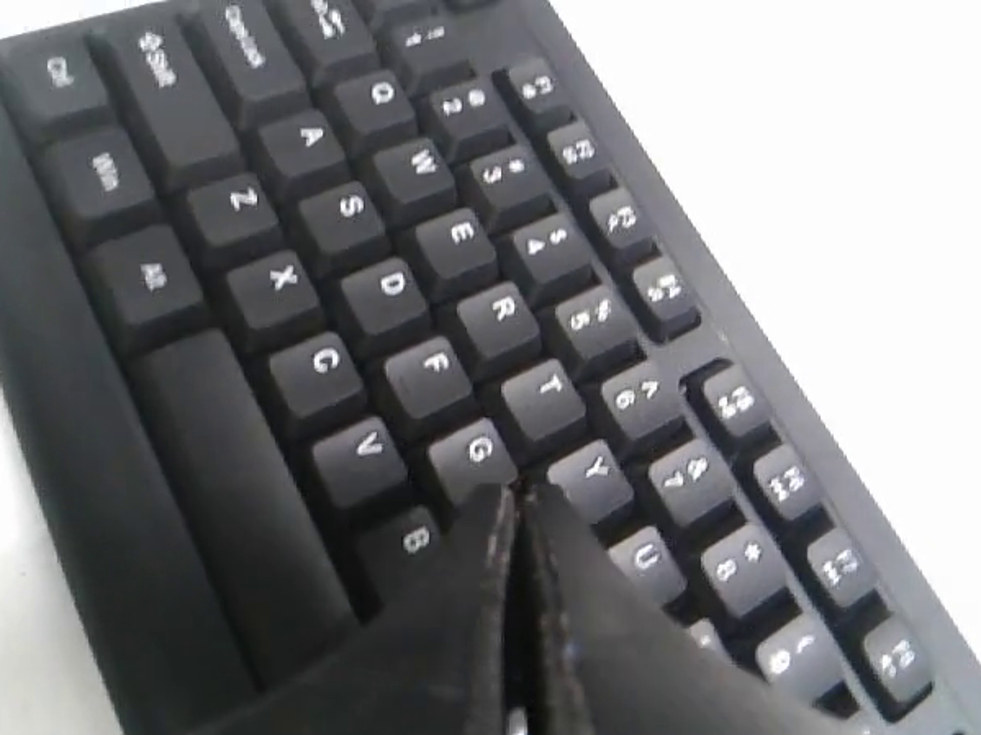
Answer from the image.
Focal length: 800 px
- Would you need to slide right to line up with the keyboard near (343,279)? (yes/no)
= No
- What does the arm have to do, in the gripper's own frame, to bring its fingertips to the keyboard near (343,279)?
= Left 3.3 cm, then up 3.2 cm, then forward 5.6 cm
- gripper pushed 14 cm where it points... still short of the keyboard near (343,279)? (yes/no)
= No
